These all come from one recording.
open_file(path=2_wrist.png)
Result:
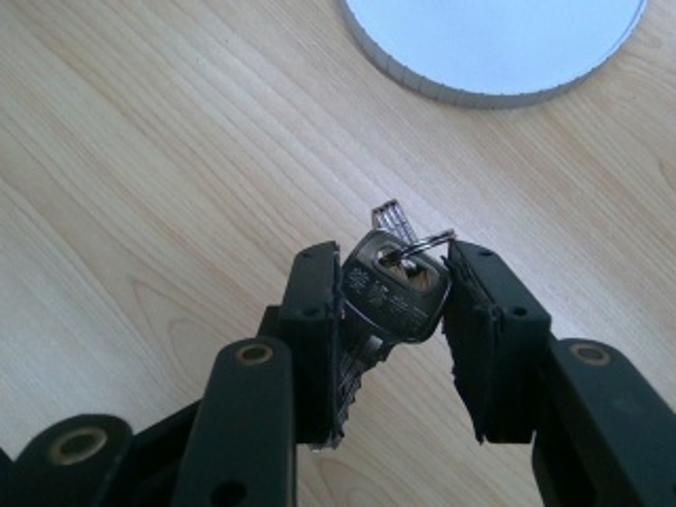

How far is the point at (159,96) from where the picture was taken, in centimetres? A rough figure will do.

Approximately 25 cm.

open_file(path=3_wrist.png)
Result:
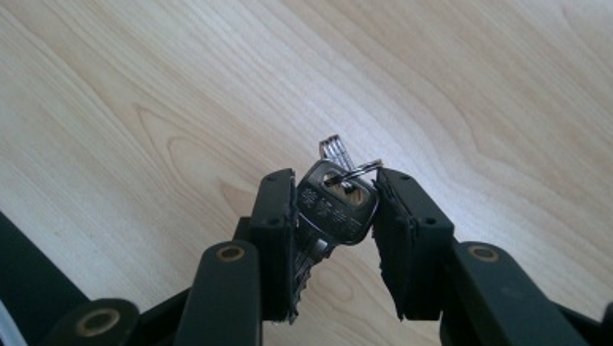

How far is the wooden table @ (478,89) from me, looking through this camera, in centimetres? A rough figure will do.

I'd say 22 cm.

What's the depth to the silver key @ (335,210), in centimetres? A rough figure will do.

Roughly 9 cm.

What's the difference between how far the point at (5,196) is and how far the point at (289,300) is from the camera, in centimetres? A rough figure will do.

Approximately 13 cm.

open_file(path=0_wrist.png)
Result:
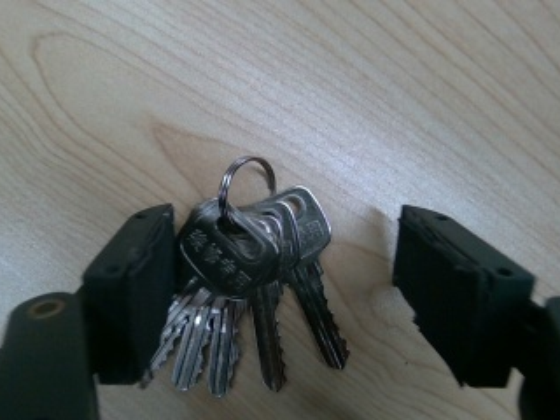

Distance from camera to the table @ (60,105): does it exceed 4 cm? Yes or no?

Yes

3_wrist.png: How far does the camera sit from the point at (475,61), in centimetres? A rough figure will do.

Looks like 22 cm.

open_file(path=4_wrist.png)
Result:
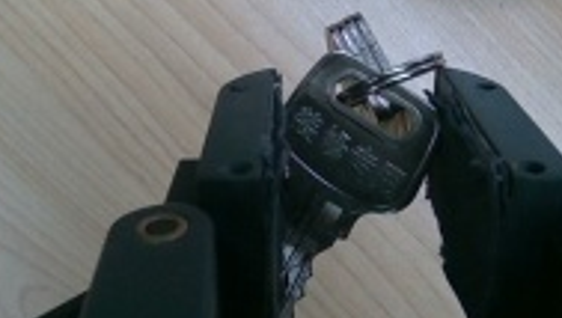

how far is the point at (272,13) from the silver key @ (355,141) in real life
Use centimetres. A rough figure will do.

My estimate is 16 cm.

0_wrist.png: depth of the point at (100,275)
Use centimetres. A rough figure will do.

Roughly 6 cm.

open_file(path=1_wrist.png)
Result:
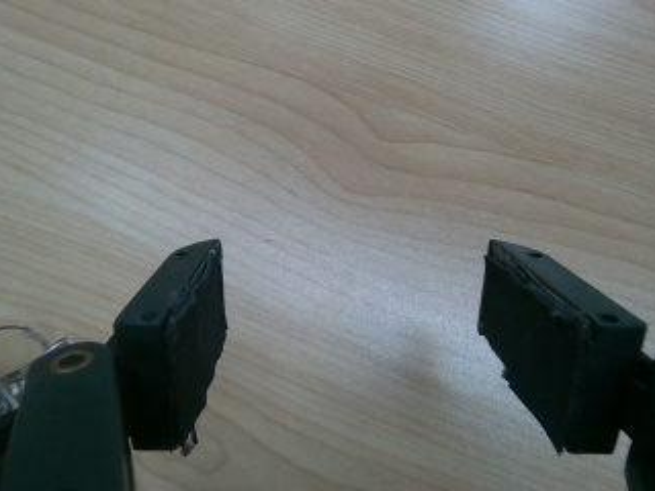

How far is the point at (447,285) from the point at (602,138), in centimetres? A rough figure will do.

roughly 8 cm

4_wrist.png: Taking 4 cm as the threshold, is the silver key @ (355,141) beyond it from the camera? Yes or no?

Yes

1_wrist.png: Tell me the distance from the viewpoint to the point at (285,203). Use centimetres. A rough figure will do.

Its depth is about 16 cm.

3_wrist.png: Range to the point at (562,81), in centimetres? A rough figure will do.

The point at (562,81) sits about 22 cm away.

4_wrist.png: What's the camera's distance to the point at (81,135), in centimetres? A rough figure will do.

Close to 24 cm.

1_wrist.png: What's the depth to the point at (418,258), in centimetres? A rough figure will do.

I'd estimate 15 cm.

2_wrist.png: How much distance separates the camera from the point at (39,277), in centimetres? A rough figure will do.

That's 24 cm.

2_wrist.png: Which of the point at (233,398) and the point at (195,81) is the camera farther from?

The point at (195,81) sits farther back.

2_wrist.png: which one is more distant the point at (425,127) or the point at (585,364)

Probably the point at (425,127).

